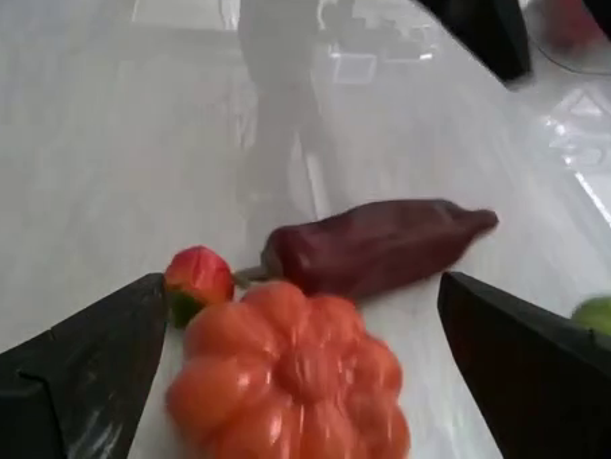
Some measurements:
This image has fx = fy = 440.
What's the distance between the gripper's fingertips and the ribbed red-orange tomato @ (287, 386)?

Estimated at 37 millimetres.

